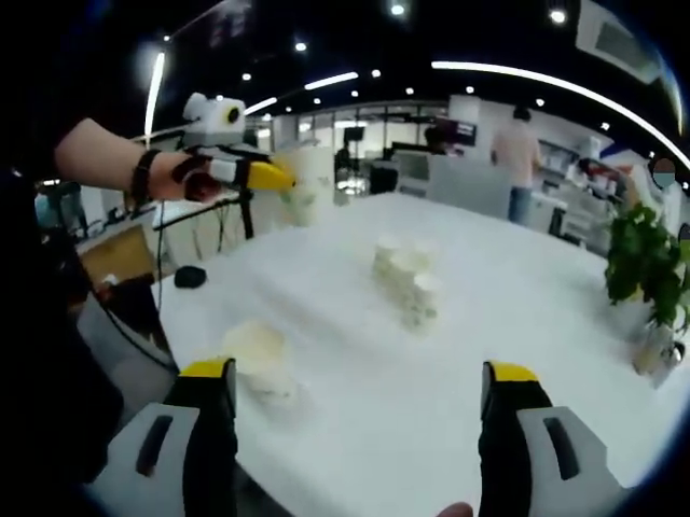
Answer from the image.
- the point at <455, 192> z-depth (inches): 43.1
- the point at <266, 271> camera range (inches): 19.6
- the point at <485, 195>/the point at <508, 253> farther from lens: point at <485, 195>
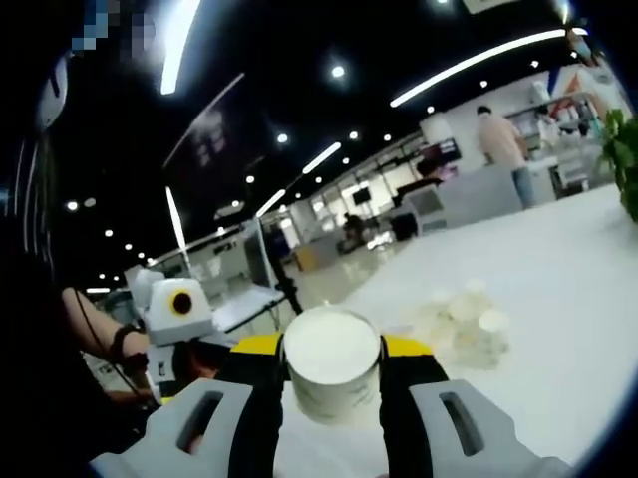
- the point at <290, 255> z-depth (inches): 216.3
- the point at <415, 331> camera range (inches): 11.6
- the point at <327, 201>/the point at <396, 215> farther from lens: point at <327, 201>
